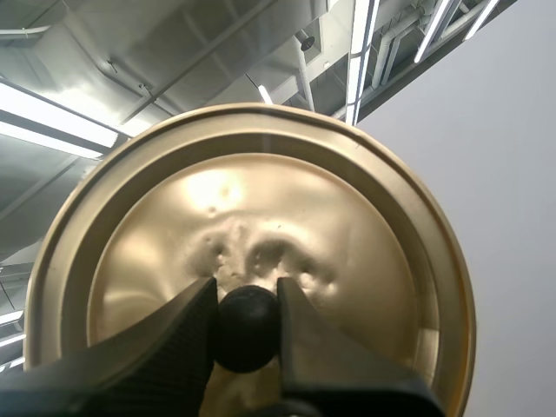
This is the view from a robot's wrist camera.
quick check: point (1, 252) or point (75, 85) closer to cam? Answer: point (75, 85)
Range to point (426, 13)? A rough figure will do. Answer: 2.7 meters
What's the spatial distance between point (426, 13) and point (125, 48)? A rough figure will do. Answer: 2.3 meters
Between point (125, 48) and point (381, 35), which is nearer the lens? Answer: point (125, 48)
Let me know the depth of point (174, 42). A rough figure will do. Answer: 1.9 meters
